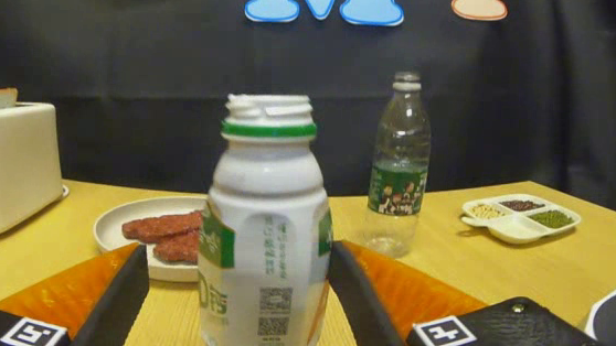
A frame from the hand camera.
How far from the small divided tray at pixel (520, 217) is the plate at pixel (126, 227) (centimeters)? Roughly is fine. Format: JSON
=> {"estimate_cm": 46}
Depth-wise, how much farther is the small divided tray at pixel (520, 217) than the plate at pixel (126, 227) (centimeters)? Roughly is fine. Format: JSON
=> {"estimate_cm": 12}
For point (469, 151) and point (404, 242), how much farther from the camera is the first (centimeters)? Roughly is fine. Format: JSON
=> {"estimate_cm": 40}
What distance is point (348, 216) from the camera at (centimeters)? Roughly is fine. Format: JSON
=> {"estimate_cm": 45}
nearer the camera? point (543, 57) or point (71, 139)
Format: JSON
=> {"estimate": "point (71, 139)"}
